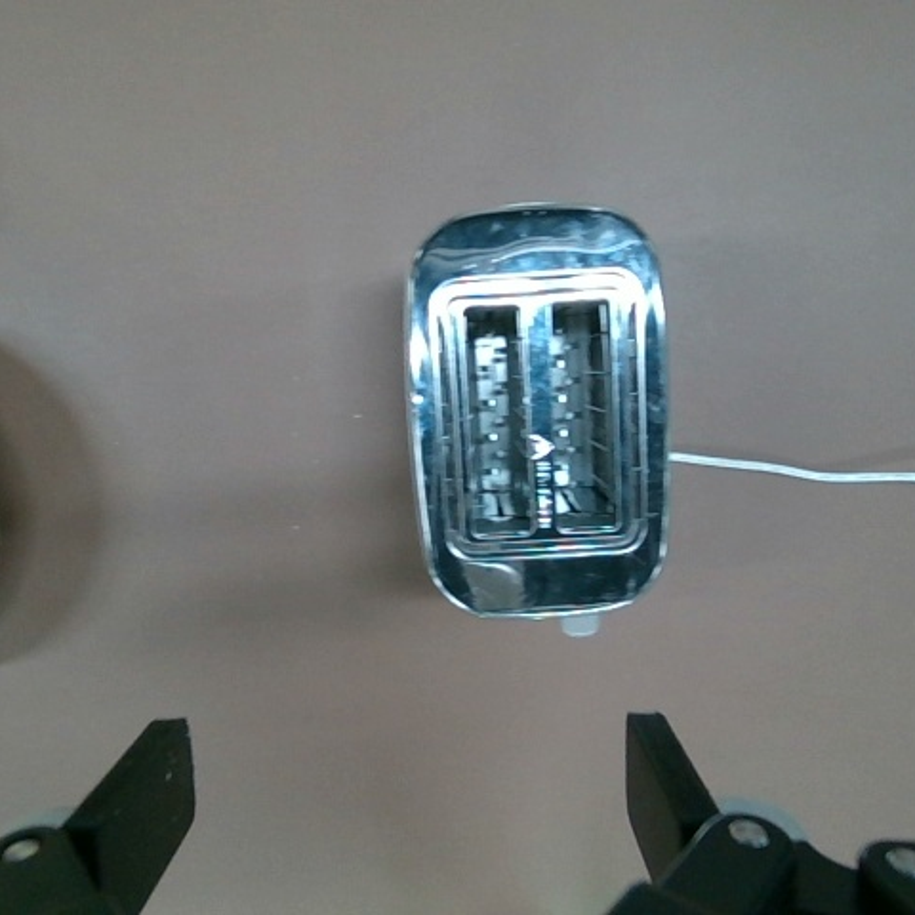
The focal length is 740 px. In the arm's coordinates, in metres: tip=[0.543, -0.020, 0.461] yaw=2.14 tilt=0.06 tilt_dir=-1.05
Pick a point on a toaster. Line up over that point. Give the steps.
Toaster: at (540, 435)
Spot straight below the gripper: (462, 506)
Offset right in the picture ~ 0.047 m
Offset up in the picture ~ 0.042 m
Picture right, in the arm's axes = (cos(yaw), sin(yaw)) = (cos(2.14), sin(2.14)) = (-0.539, 0.842)
Picture up, in the arm's axes = (-sin(yaw), cos(yaw)) = (-0.842, -0.539)
Move = offset right * picture right + offset up * picture up = 0.047 * (-0.539, 0.842) + 0.042 * (-0.842, -0.539) = (-0.061, 0.017) m
Goal = tip + move = (0.543, -0.020) + (-0.061, 0.017) = (0.482, -0.003) m
Length of the move = sqrt((-0.061)**2 + 0.017**2) = 0.063 m
Lined up before moving (within 0.02 m)? 0.063 >= 0.02, so no
